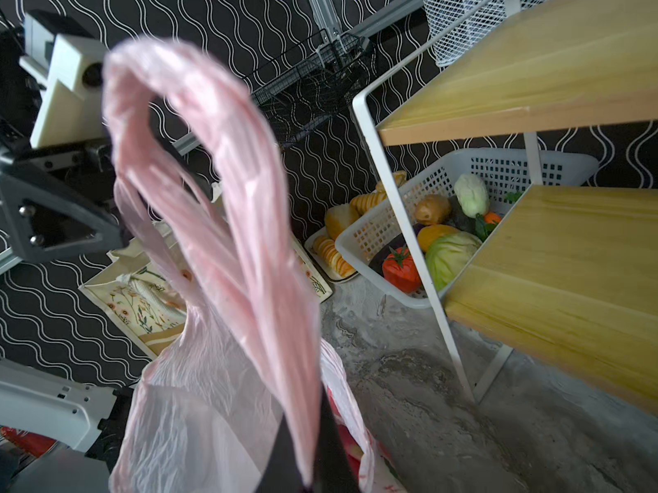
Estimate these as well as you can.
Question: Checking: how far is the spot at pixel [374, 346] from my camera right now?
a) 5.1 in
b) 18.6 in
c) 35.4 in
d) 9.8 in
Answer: b)

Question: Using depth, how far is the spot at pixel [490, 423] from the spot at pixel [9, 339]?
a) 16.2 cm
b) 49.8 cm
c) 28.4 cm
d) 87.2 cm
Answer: d)

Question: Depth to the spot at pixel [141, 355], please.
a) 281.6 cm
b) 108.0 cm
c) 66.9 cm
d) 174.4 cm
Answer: c)

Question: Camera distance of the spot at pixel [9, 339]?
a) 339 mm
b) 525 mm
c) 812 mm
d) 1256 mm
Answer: b)

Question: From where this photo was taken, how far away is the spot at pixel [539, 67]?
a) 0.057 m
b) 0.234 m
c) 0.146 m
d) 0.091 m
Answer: c)

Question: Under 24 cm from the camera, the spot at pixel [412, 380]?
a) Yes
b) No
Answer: b)

